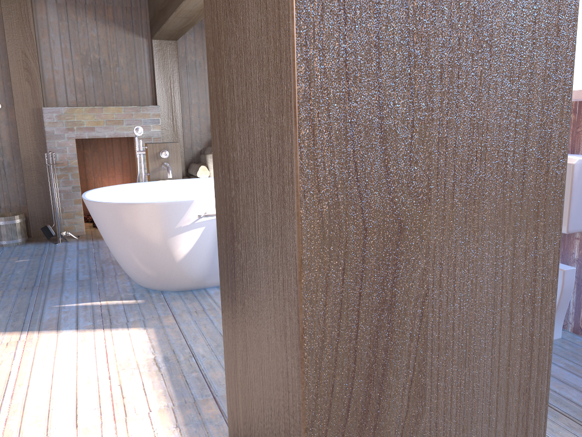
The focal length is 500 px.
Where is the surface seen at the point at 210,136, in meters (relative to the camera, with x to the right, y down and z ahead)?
(-0.93, -0.94, 5.80)

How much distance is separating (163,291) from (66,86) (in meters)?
2.92

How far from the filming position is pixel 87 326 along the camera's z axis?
285cm

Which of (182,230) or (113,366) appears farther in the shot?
(182,230)

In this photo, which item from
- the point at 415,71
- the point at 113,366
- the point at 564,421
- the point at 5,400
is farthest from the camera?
the point at 113,366

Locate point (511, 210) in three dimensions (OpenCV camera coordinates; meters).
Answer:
(0.18, -0.01, 0.42)

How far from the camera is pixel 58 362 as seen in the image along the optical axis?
243 cm

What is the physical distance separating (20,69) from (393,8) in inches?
214

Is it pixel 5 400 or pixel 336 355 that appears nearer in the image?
pixel 336 355

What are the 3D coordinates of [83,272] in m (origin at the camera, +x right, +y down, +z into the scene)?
(-1.60, 0.42, 3.89)

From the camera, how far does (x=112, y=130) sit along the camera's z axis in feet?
17.0

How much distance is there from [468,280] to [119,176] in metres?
6.66

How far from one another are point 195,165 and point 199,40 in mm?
1386

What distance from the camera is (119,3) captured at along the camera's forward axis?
17.1 ft

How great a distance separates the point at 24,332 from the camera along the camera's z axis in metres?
2.79

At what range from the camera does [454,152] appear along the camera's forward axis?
1.29ft

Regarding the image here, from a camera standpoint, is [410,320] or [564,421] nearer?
[410,320]

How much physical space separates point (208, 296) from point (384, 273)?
118 inches

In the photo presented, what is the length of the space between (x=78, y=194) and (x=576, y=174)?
14.8ft

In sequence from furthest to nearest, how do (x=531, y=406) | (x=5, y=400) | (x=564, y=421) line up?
(x=5, y=400) → (x=564, y=421) → (x=531, y=406)

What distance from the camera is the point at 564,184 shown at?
44 centimetres

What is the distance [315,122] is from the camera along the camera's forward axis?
344 mm

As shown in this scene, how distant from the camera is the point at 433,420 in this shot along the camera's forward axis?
0.43 m
